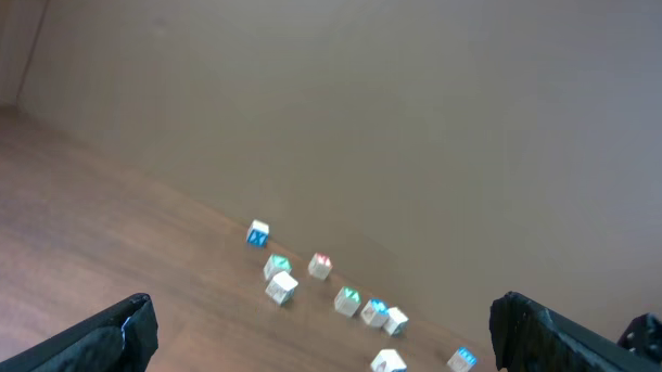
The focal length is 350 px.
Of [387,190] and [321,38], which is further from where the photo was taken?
[387,190]

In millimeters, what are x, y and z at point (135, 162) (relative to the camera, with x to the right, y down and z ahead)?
(-355, -43, 634)

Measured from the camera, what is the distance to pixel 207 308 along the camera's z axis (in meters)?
0.423

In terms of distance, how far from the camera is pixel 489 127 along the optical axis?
59.6 cm

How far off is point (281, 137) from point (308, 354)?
0.347m

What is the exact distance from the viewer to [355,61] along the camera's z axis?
0.575m

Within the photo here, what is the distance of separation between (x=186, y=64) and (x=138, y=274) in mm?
354

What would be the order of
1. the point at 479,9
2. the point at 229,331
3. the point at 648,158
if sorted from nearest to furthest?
1. the point at 229,331
2. the point at 479,9
3. the point at 648,158

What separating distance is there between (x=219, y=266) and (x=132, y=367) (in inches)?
17.58

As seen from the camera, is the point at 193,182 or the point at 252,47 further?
the point at 193,182

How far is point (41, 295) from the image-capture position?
1.072ft

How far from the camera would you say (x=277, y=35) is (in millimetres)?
569

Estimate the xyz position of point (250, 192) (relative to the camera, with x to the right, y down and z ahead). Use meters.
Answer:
(-0.147, 0.012, 0.642)

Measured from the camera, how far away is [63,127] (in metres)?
0.622

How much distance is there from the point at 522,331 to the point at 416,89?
54.4 centimetres

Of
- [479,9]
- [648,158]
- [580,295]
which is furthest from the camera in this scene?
[580,295]

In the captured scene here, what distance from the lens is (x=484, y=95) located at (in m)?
0.583

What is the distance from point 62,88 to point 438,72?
644mm

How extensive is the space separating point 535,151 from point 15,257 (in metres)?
0.728

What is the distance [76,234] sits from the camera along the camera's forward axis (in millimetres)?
417

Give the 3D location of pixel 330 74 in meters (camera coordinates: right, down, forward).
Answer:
(-0.001, -0.184, 0.582)

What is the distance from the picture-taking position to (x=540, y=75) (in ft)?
1.880

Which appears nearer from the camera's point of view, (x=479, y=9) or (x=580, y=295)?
(x=479, y=9)
